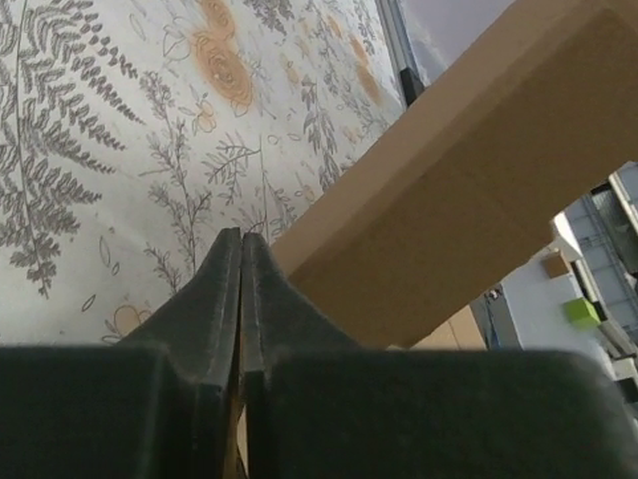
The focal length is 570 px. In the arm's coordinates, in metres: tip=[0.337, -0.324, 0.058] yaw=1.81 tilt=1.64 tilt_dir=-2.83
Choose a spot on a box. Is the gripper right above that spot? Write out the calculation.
Box: at (565, 92)
Going straight down, the gripper lands at: (131, 306)
Offset right in the image ~ 0.017 m
Offset up in the image ~ 0.007 m
Image right, in the arm's axes = (cos(yaw), sin(yaw)) = (cos(1.81), sin(1.81)) = (-0.237, 0.972)
Image up, in the arm's axes = (-sin(yaw), cos(yaw)) = (-0.972, -0.237)
Move = offset right * image right + offset up * image up = 0.017 * (-0.237, 0.972) + 0.007 * (-0.972, -0.237) = (-0.011, 0.015) m
Goal = tip + move = (0.337, -0.324) + (-0.011, 0.015) = (0.326, -0.309) m
Length of the move = sqrt((-0.011)**2 + 0.015**2) = 0.019 m
Lined up (within 0.02 m)? 0.019 < 0.02, so yes
